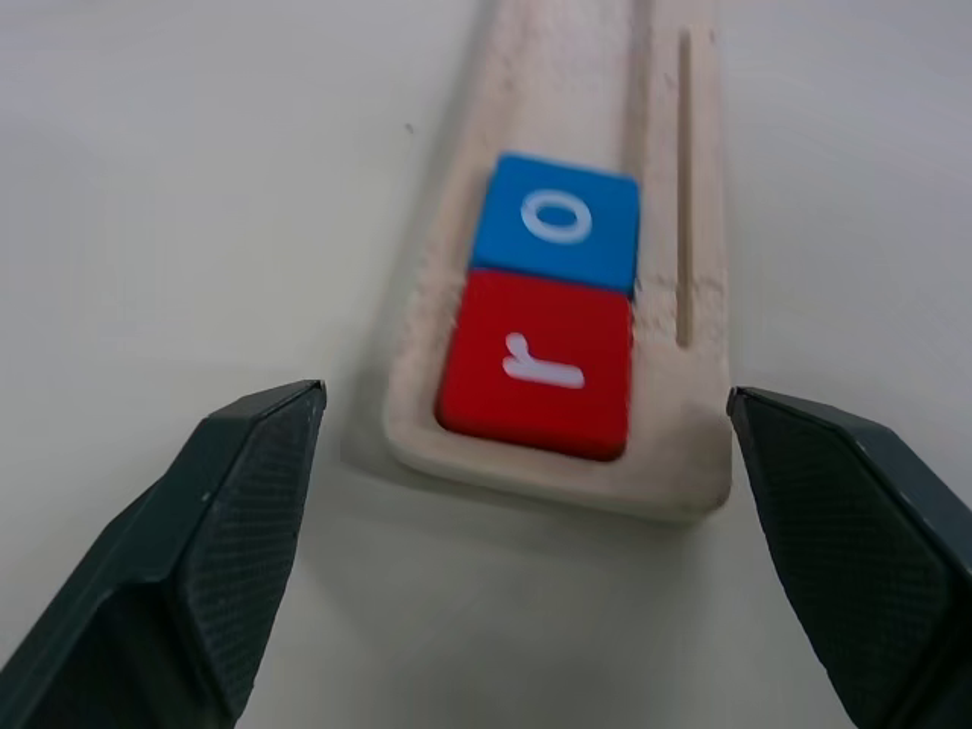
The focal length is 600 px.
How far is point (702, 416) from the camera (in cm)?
10.5
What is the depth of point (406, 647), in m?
0.090
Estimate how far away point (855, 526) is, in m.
0.067
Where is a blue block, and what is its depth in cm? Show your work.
Pixel: (555, 220)
Edges: (483, 208), (637, 236)
Apparent span = √((637 − 483)² + (236 − 208)²) = 157 px
True span ≈ 2.9 cm
Distance = focal length × true span ÷ apparent span = 600 × 2.9 ÷ 157 = 11.1 cm
